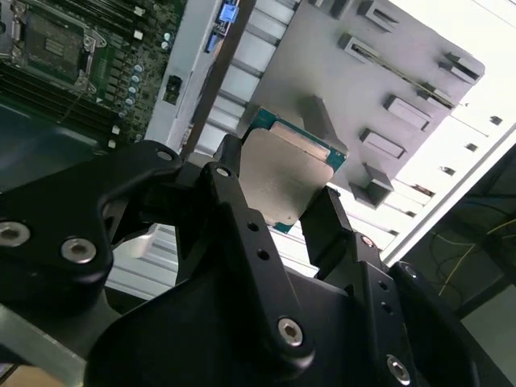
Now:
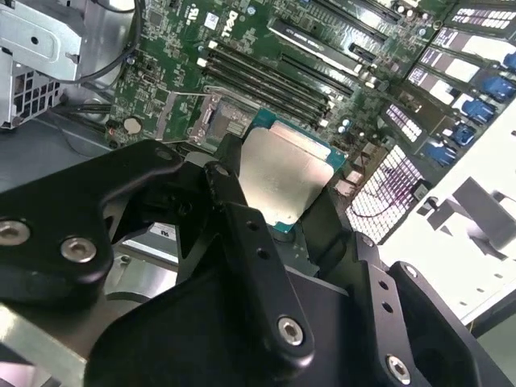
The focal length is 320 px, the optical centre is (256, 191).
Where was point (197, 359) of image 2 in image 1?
on the gripper
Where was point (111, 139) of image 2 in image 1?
out of view
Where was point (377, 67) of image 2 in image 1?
out of view
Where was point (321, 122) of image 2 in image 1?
[134, 34]
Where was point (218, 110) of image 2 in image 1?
[28, 24]
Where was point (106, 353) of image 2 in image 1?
on the gripper
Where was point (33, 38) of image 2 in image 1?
out of view
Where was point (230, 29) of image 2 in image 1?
out of view
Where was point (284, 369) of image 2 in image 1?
on the gripper
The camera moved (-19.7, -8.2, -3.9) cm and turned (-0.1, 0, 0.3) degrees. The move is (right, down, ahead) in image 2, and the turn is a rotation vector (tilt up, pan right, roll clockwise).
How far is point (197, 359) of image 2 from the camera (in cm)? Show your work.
Match in image 1: it moves with the camera, so can't triangulate
Estimated depth ≈ 5.8 cm
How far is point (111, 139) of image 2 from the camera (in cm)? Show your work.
Match in image 1: out of view, so can't triangulate
Estimated depth ≈ 39.9 cm
